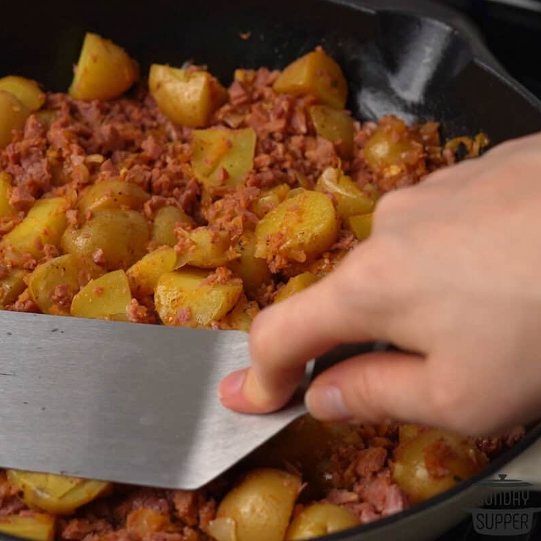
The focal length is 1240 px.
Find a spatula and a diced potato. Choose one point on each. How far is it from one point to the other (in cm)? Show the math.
Spatula: at (67, 397), depth: about 44.2 cm
Diced potato: at (56, 491), depth: about 42.3 cm
Offset in the image plane: about 3.0 cm
Depth offset = 44.2 - 42.3 = 1.9 cm
Straight-line distance = sqrt(offset in the image plane^2 + depth offset^2) = sqrt(3.0^2 + 1.9^2) = 3.6 cm
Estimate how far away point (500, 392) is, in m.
0.333
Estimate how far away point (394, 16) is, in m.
0.563
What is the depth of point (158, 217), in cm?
51.8
